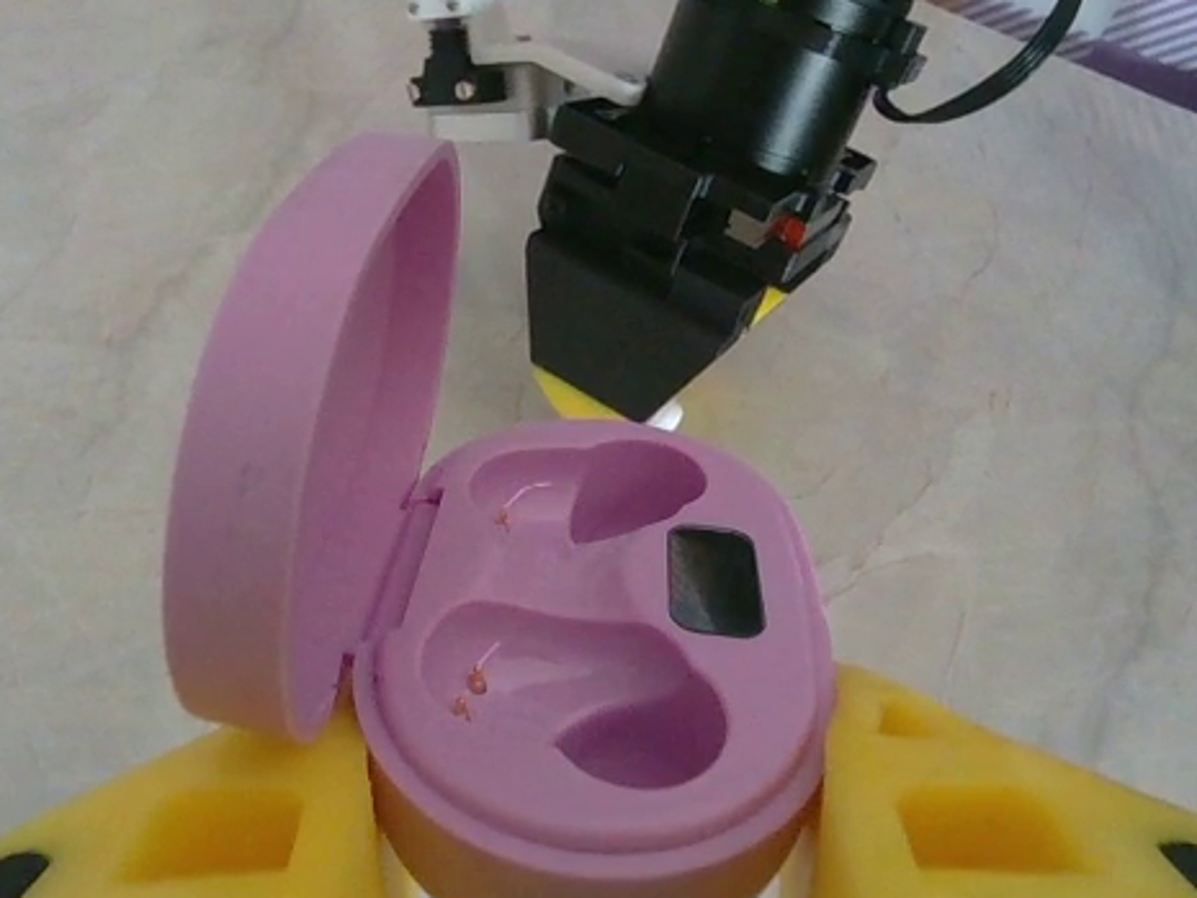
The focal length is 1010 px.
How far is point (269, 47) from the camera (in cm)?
43.4
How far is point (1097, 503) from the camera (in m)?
0.35
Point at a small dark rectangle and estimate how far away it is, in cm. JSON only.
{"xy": [716, 598], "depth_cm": 8.8}
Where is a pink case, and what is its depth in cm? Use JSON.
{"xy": [572, 623], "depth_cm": 8.5}
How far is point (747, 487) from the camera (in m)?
0.10
